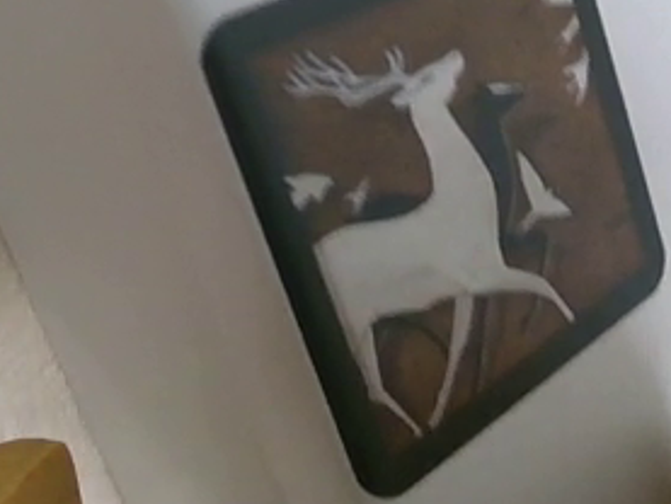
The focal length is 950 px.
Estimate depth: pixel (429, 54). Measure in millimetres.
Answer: It's about 74 millimetres away.
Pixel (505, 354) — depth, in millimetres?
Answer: Looks like 81 millimetres.
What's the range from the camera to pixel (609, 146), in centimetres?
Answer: Depth: 8.7 centimetres.
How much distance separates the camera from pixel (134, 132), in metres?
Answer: 0.078 metres or so.
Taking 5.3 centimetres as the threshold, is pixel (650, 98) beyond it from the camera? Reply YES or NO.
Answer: YES
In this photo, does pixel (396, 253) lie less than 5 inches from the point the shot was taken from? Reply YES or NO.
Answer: YES
